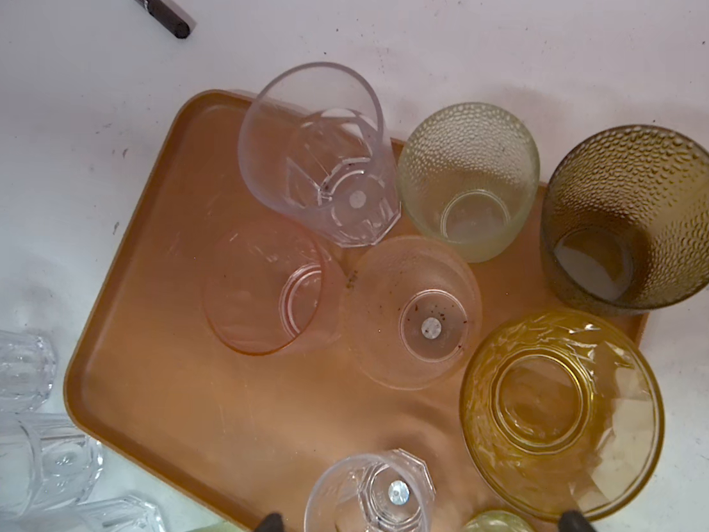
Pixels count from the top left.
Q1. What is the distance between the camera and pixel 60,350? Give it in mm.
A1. 392

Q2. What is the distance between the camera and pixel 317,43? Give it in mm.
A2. 371

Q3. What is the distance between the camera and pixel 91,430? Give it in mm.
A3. 350

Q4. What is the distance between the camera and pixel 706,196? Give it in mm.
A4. 170

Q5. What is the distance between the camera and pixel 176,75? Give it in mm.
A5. 414

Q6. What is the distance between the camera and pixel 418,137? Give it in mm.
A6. 234

